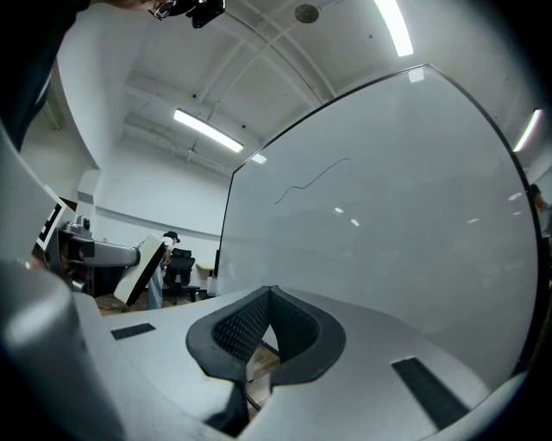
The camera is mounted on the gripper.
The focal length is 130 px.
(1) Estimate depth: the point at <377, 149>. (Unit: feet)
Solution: 0.8ft.
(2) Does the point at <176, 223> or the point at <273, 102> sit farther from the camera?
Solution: The point at <176, 223>.
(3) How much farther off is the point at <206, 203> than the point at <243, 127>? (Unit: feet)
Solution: 2.3ft.
